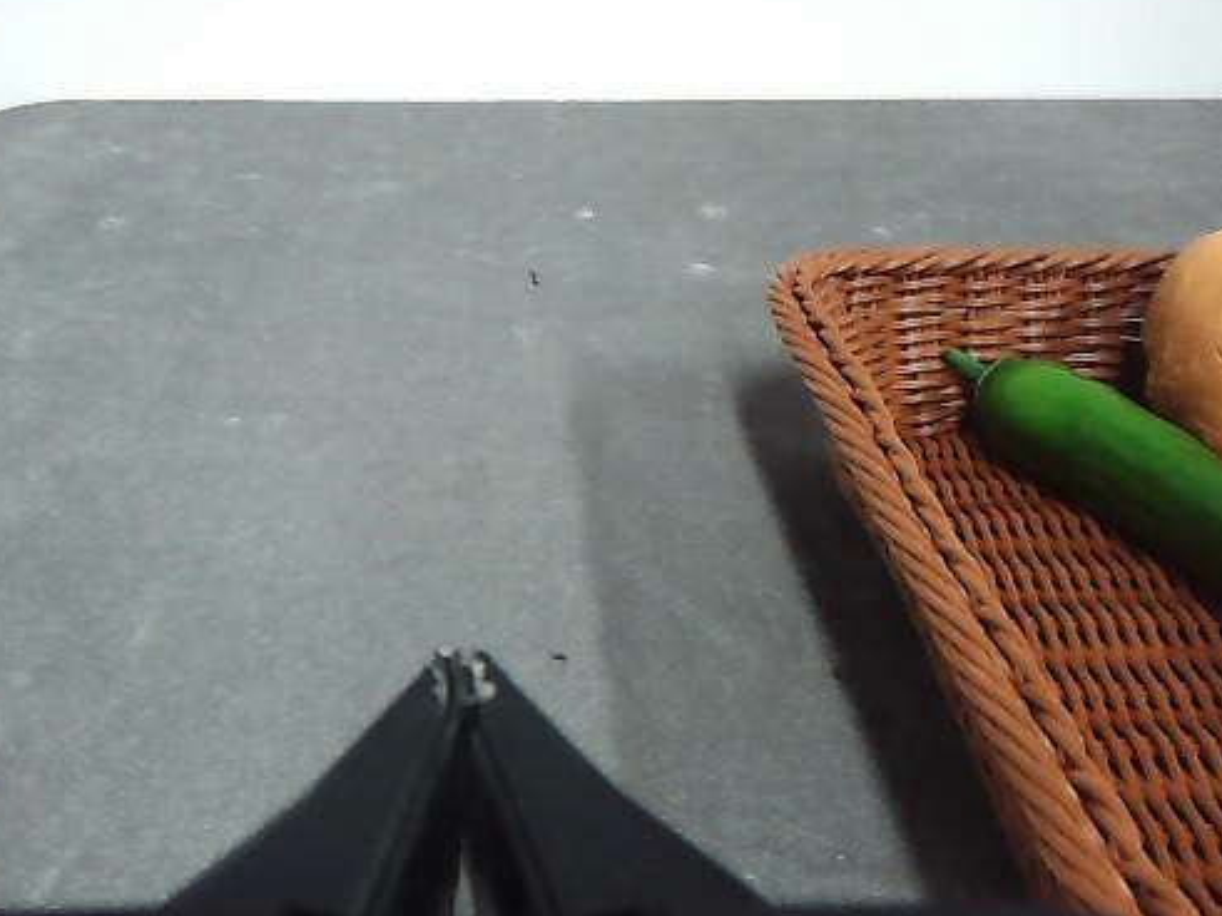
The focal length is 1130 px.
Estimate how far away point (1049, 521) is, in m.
0.331
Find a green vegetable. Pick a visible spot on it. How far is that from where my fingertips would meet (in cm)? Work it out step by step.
Where the fingertips would meet: pixel (471, 733), depth ≈ 12.3 cm
Green vegetable: pixel (1058, 424), depth ≈ 33.0 cm
Ahead = object depth − fingertip depth = 33.0 − 12.3 = 20.7 cm
Right of the fingertips ≈ 17.2 cm
Down from the fingertips ≈ -4.1 cm
Distance = √(ahead² + right² + down²) = √(20.7² + 17.2² + (-4.1)²) = 27.2 cm
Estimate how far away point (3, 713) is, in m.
0.283
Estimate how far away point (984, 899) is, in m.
0.240
